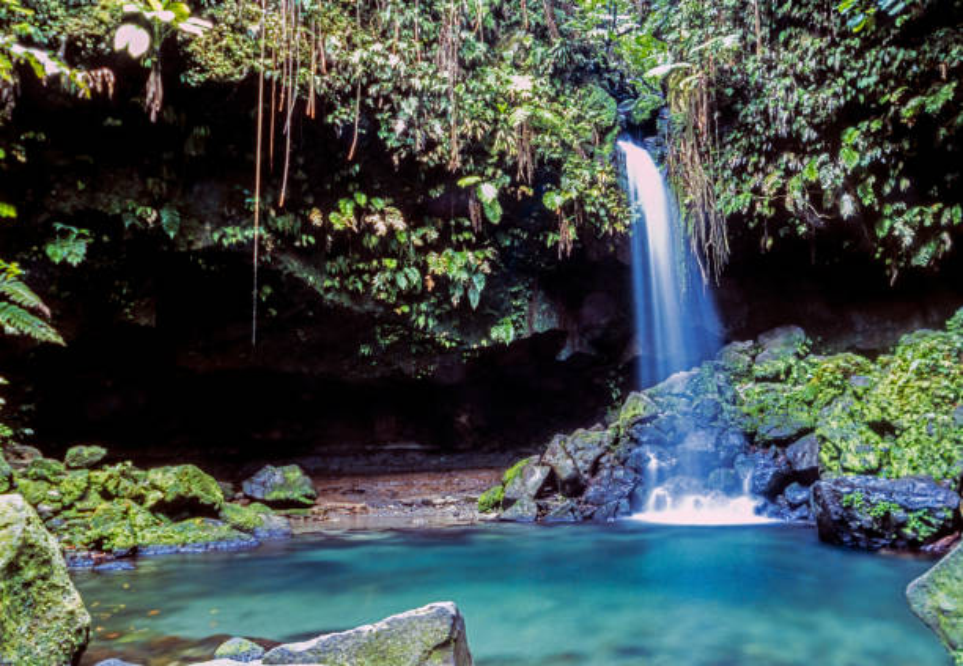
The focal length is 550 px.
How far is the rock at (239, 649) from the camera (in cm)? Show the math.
Endpoints: (216, 647), (265, 652)
True size: about 28.5 cm
Apparent size = sqrt((265 - 216)^2 + (652 - 647)^2) = 49 px
Depth = focal length * true size / apparent size = 550 * 28.5 / 49 = 319.9 cm
